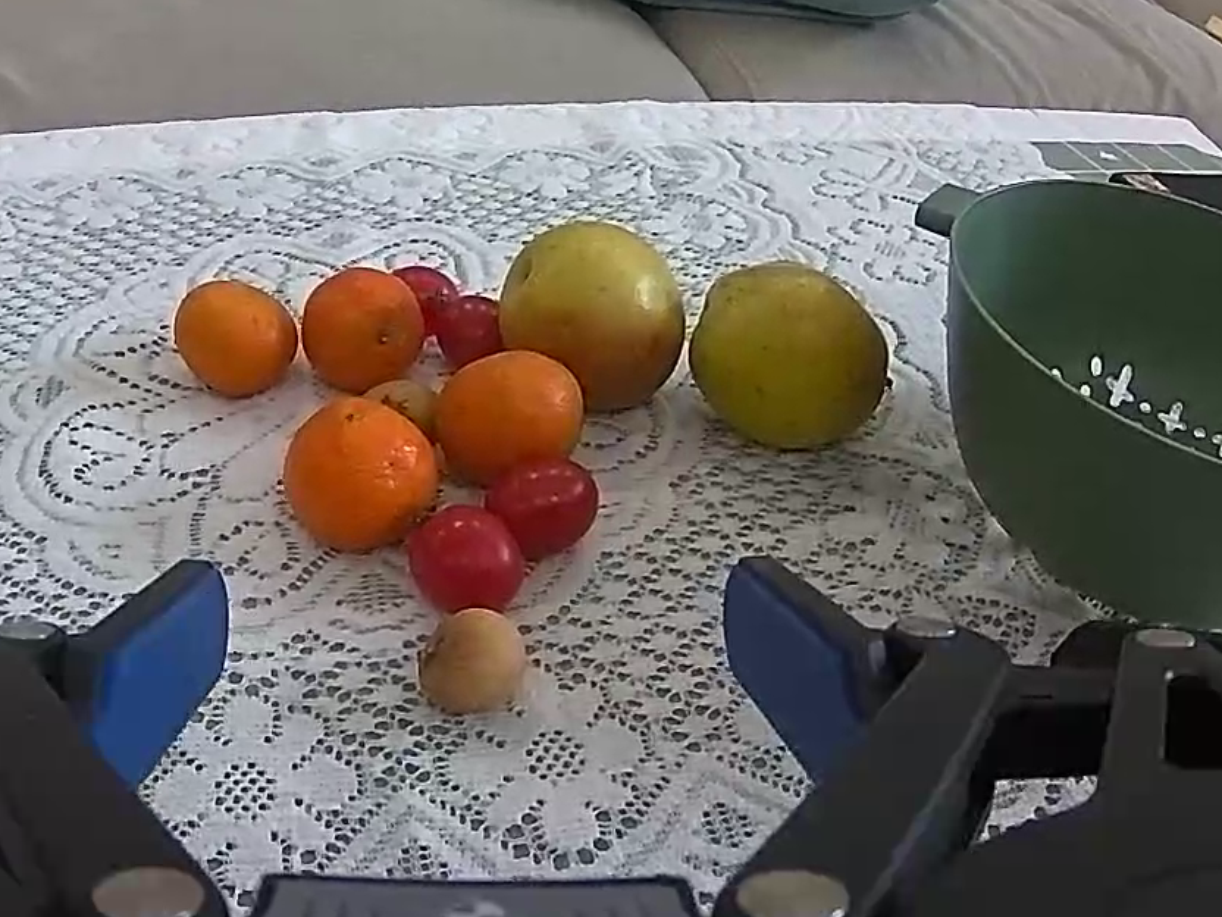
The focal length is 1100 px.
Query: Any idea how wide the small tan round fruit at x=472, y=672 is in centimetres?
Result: roughly 2.7 cm
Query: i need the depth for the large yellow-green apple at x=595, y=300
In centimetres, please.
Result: roughly 36.0 cm
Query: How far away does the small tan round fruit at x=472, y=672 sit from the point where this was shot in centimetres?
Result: roughly 26.5 cm
